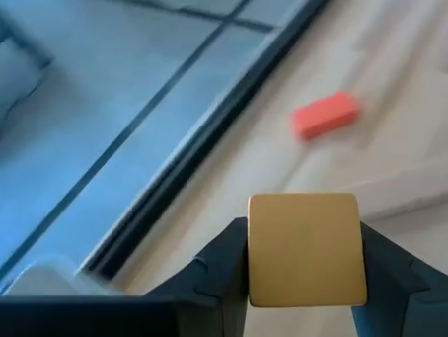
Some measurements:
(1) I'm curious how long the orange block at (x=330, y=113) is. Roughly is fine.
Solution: approx. 6 cm
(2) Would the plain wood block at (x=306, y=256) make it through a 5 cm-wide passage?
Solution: yes
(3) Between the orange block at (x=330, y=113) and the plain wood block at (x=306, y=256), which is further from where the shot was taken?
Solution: the orange block
